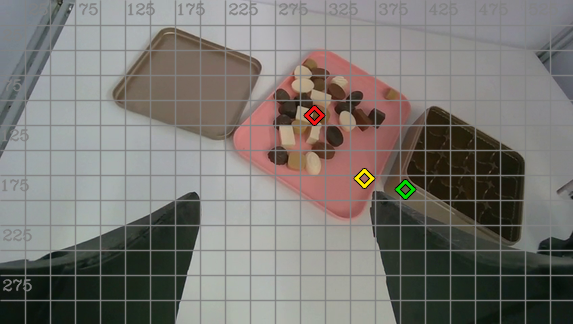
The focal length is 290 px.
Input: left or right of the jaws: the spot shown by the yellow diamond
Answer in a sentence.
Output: Horizontally, the spot shown by the yellow diamond is offset from the gripper to the right.
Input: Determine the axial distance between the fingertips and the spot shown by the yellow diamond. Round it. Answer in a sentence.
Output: In the pointing direction, the distance still to close between the jaws and the spot shown by the yellow diamond is 0.19 meters.
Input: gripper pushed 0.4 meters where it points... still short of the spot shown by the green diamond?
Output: No
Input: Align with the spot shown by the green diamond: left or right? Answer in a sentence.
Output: Measured against the claw, the spot shown by the green diamond lies right.
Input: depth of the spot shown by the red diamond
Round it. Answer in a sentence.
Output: From the lens, the spot shown by the red diamond is about 0.48 meters away.
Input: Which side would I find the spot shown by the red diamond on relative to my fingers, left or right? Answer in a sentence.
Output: From the hand's current position, the spot shown by the red diamond is to the right.
